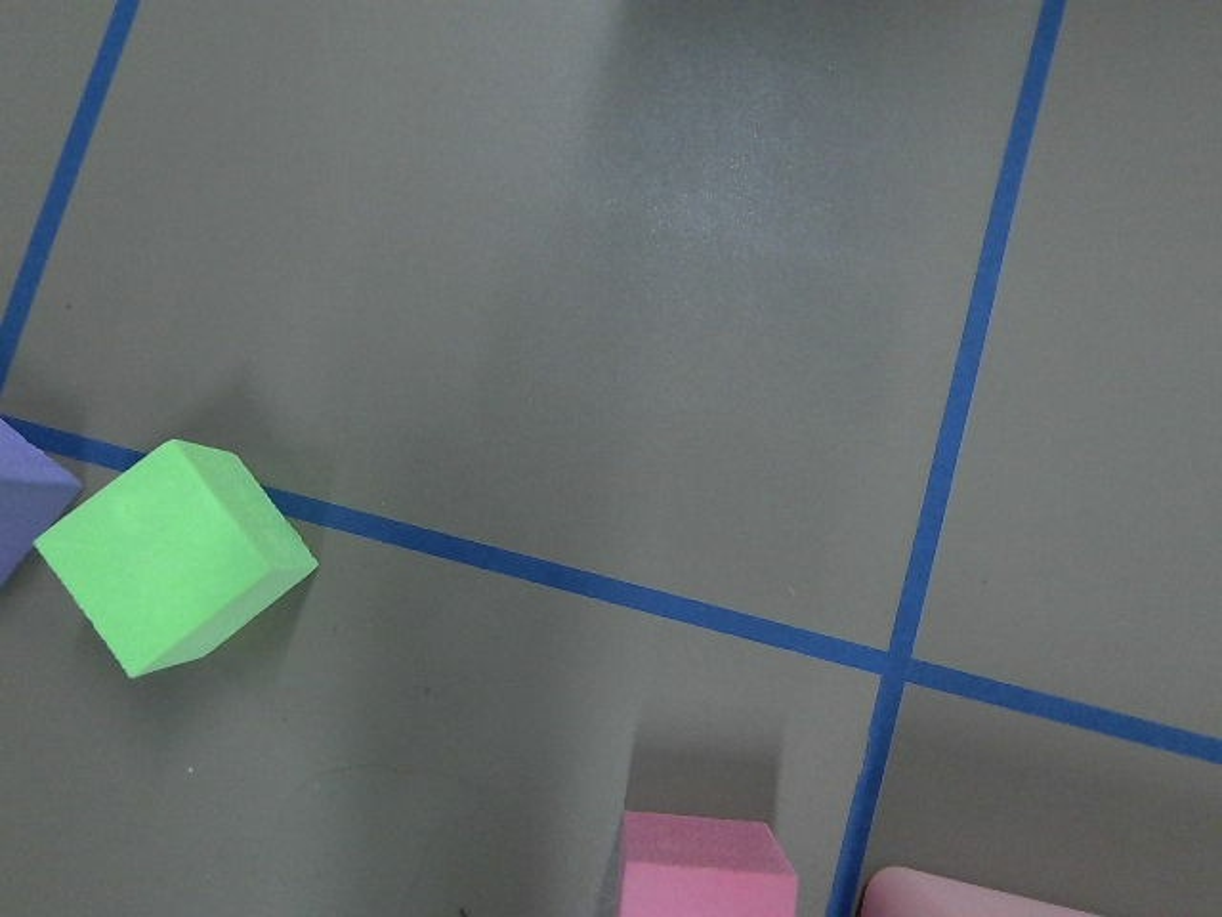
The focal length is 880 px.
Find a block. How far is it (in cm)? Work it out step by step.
Position in the image: (180, 549)
Edges: (91, 618), (262, 491)
Size in pixels = √((262 - 91)² + (618 - 491)²) = 213 px
Actual size ≈ 7.6 cm
Depth = focal length · actual size / size in pixels = 880 · 7.6 / 213 = 31.4 cm
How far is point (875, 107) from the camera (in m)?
0.392
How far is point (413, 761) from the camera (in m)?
0.363
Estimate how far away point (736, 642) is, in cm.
36.9
